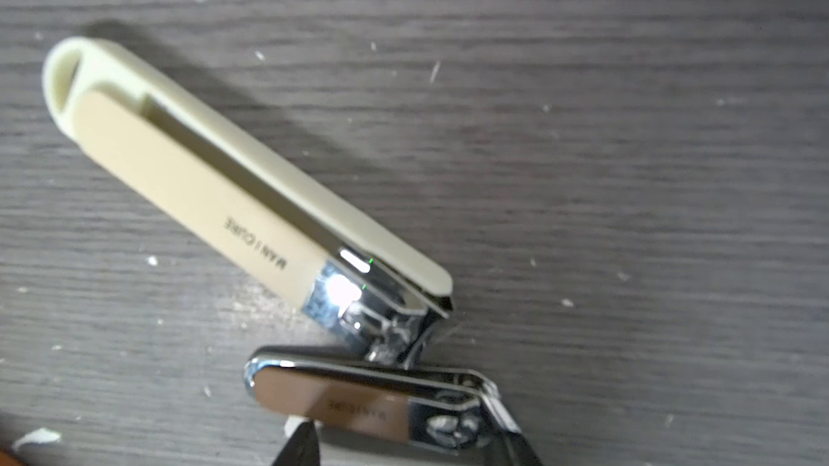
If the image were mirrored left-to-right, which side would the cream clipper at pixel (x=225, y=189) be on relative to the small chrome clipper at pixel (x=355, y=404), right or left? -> Right
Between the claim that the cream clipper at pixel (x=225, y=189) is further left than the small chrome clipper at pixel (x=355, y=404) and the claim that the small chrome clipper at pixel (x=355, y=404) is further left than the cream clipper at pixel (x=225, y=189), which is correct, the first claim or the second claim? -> The first claim
